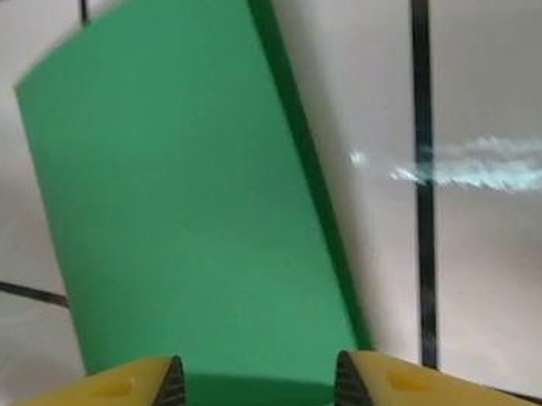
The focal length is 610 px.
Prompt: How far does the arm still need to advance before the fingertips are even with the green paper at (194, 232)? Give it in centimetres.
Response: About 6.3 cm.

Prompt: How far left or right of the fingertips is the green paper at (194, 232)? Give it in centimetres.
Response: 1.6 cm to the left.

